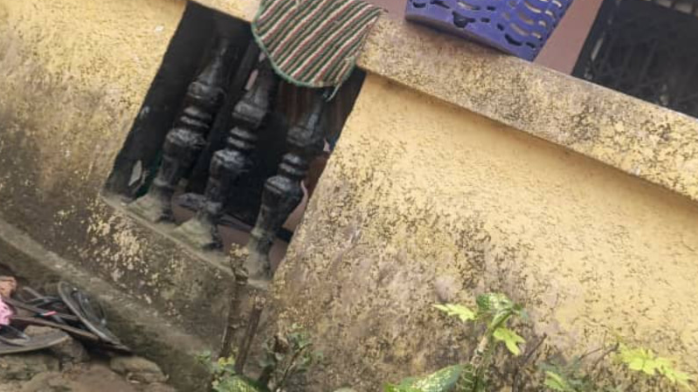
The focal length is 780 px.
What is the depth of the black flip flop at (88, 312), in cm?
254.9
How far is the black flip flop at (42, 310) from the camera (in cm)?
253.1
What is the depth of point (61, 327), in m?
2.46
